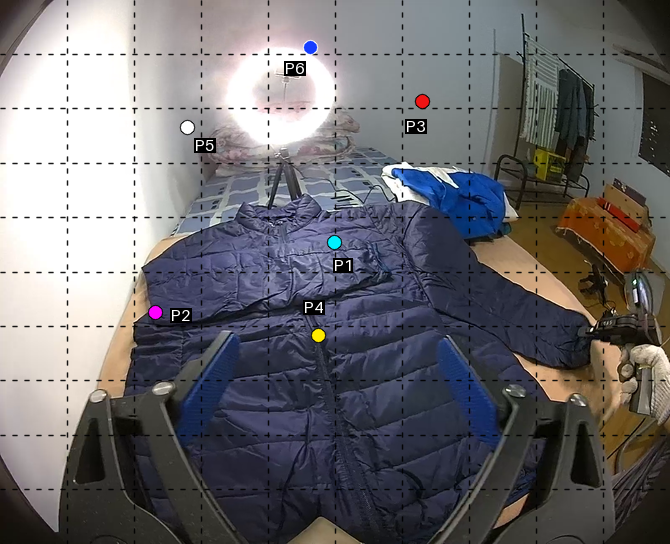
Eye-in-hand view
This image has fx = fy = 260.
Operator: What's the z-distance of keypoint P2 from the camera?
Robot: 0.376 m
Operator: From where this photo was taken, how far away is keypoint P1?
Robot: 0.565 m
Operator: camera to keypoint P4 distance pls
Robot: 0.369 m
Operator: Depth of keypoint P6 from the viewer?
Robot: 1.177 m
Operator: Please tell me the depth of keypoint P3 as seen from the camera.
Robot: 1.537 m
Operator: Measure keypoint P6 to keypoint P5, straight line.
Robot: 0.989 m
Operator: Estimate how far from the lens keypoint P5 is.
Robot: 0.844 m
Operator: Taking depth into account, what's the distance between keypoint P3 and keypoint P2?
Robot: 2.006 m
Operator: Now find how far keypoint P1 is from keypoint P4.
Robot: 0.251 m
